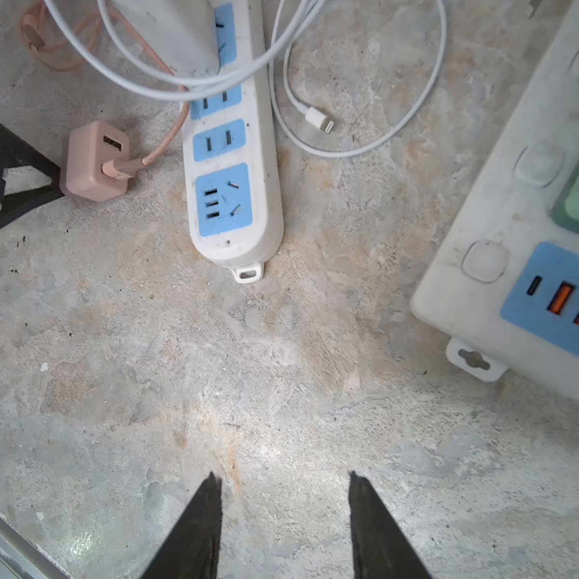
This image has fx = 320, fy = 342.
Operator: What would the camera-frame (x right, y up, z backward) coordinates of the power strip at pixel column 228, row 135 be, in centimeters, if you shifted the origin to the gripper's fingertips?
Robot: (-3.1, 14.4, -9.1)
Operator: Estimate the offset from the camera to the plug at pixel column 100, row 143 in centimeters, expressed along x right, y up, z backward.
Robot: (-12.5, 10.7, -22.1)
